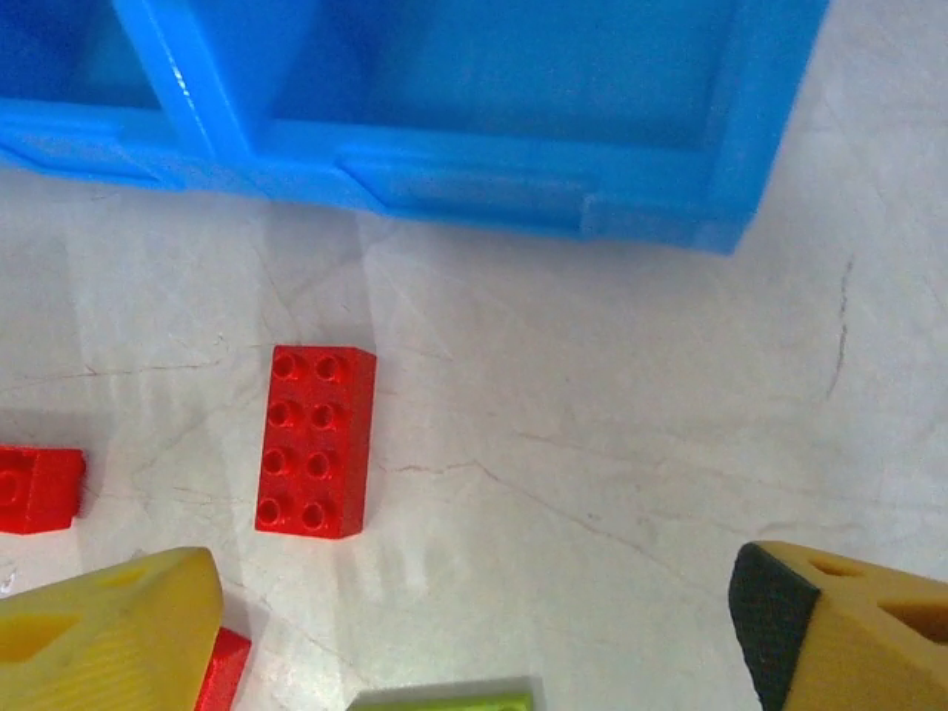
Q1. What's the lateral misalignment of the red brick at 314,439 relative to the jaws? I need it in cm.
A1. Approximately 5.3cm left.

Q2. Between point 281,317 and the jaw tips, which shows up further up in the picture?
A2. Point 281,317 is further up in the picture.

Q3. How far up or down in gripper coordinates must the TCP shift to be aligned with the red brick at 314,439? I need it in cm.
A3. Move 3.8cm down.

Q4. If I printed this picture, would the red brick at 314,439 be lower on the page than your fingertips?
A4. No.

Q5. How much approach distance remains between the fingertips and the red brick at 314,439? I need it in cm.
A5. 9.4cm more.

